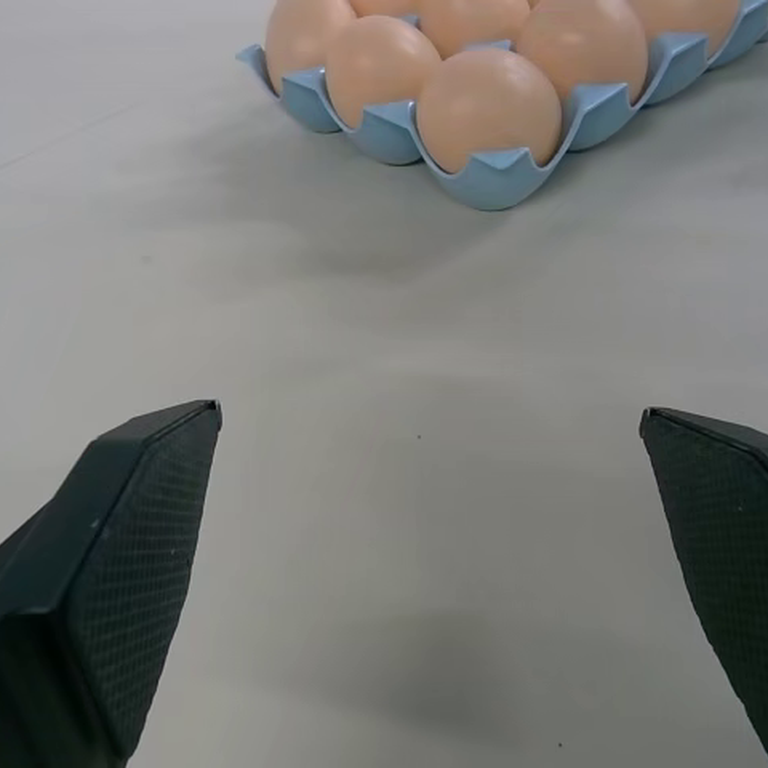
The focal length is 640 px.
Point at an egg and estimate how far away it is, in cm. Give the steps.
Position in the image: (487, 100)
Opposite edges: (416, 114), (559, 103)
Size in the image = √((559 − 416)² + (114 − 103)²) = 143 px
Actual size ≈ 4.6 cm
Depth = focal length × actual size ÷ size in the image = 640 × 4.6 ÷ 143 = 20.6 cm
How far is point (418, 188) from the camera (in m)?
0.24
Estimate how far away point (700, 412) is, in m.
0.15
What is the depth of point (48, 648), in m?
0.06
